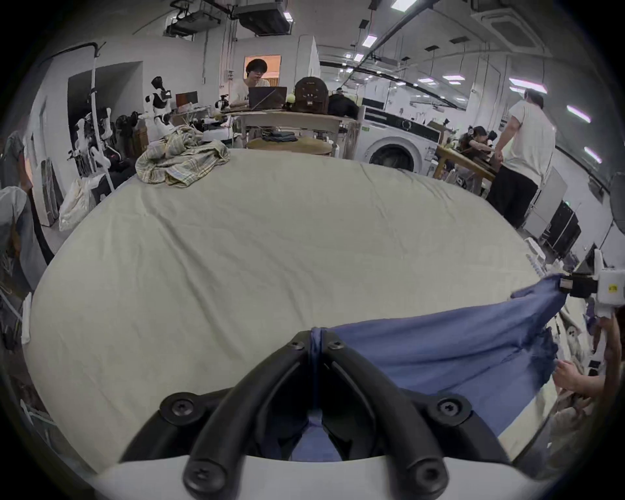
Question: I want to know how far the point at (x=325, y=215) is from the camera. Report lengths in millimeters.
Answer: 398

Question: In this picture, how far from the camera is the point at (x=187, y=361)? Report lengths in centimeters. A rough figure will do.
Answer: 16

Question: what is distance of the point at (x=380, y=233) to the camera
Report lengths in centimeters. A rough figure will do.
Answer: 38

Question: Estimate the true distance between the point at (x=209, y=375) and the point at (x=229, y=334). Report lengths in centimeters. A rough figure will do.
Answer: 6

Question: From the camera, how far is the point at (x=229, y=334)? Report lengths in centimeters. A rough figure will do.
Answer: 20

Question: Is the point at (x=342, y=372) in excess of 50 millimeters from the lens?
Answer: Yes

